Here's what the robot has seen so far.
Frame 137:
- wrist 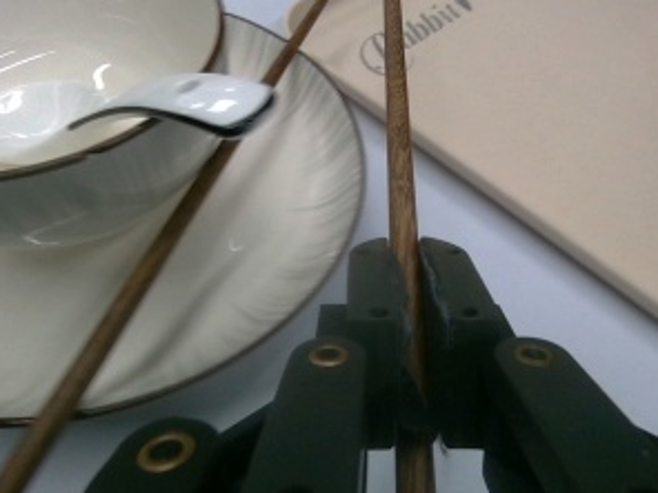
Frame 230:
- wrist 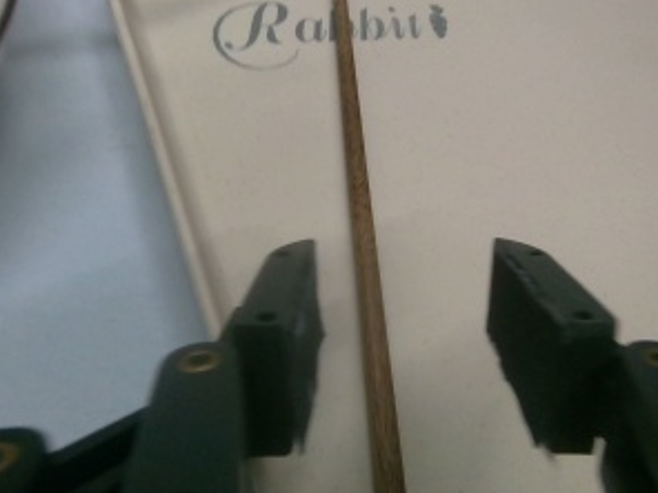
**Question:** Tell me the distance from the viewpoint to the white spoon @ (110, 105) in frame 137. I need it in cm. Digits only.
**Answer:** 12.7

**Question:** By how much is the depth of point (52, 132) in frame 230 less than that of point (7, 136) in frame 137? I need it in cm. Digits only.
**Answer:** 3.6

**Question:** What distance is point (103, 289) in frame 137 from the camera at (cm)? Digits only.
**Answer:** 17.0

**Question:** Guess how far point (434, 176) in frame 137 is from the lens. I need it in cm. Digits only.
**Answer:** 21.9

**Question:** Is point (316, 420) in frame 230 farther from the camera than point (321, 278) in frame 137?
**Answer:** No

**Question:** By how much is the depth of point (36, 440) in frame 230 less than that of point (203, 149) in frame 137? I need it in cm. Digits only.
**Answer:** 9.3

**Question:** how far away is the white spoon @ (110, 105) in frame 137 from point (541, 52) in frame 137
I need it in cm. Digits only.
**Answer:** 24.6

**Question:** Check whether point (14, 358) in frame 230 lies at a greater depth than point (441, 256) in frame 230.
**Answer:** No

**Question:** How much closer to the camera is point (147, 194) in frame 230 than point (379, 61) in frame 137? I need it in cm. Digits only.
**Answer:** 12.0

